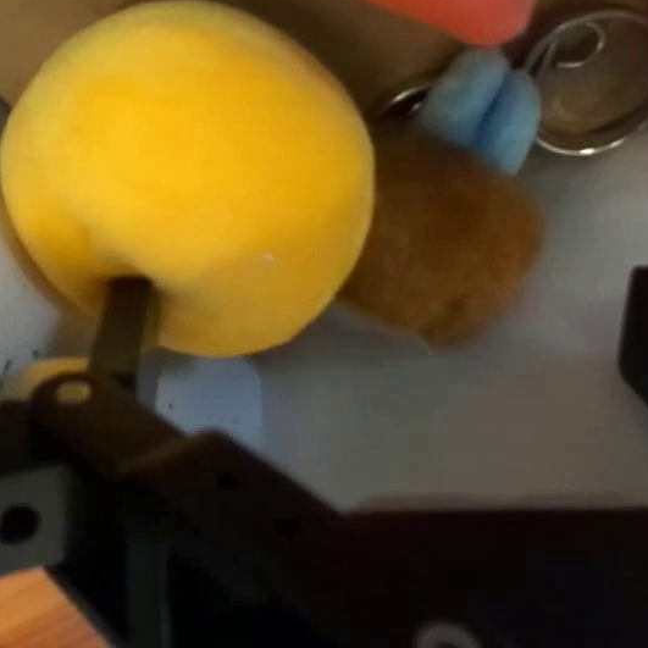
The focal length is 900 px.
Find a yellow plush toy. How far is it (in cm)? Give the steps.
Position in the image: (184, 149)
Edge pixels: (139, 275), (264, 25)
Size in the image = √((264 − 139)² + (275 − 25)²) = 280 px
Real size ≈ 4.6 cm
Distance from the camera = focal length × real size ÷ size in the image = 900 × 4.6 ÷ 280 = 14.8 cm
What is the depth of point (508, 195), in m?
0.176
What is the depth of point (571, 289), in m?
0.174
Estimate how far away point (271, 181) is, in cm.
14.2
